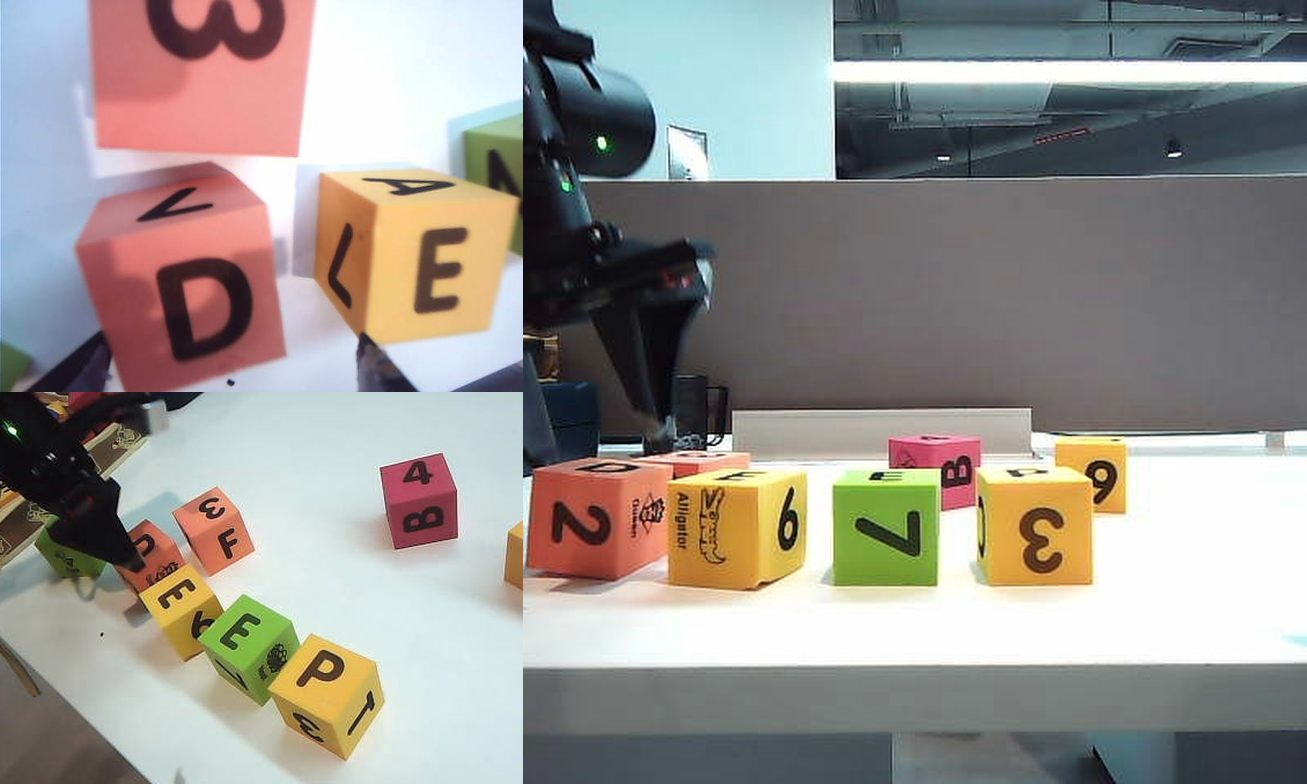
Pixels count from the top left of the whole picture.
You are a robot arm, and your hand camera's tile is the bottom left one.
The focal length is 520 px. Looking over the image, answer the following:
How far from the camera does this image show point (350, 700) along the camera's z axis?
31.7cm

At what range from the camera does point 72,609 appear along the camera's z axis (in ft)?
1.708

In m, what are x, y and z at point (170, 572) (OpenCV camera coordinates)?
(-0.082, -0.014, 0.470)

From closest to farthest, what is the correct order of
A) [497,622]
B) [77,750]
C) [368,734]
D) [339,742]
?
[339,742] < [368,734] < [497,622] < [77,750]

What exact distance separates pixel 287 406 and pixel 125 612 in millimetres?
341

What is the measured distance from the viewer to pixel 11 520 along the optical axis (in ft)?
1.969

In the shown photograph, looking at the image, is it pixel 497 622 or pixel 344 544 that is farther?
pixel 344 544

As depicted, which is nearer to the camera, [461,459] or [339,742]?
[339,742]

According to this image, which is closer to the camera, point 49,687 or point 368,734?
point 368,734

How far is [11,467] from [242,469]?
283mm

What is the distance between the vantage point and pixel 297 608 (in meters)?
0.442

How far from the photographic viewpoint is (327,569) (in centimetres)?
46.2

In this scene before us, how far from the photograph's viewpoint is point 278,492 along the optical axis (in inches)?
21.81

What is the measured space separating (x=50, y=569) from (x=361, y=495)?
34.3 centimetres

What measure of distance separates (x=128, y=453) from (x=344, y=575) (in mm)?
385

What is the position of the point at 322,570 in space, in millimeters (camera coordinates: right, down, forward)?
(53, -15, 462)

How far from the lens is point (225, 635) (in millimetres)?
376

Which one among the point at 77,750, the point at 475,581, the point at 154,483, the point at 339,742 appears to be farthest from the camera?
the point at 77,750

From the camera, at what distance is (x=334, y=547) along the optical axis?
1.565 feet

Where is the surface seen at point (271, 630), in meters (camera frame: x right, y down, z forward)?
(0.007, 0.030, 0.368)

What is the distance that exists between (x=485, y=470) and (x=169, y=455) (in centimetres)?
37.2

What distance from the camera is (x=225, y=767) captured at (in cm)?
36.3

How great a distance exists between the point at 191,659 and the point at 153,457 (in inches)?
13.45
